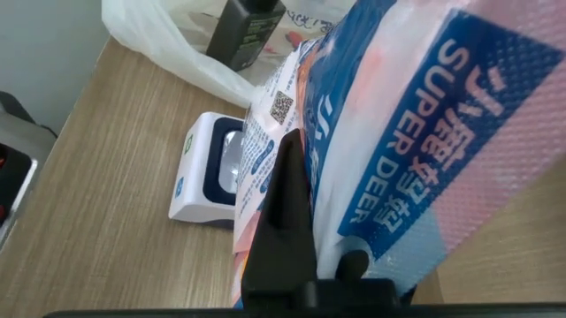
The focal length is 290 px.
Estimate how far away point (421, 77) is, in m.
0.047
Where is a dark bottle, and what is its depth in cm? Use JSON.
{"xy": [250, 18], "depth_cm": 29.7}
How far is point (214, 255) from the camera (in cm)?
26.5
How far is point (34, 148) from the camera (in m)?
0.722
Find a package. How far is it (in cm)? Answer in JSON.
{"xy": [427, 113], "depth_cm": 4.8}
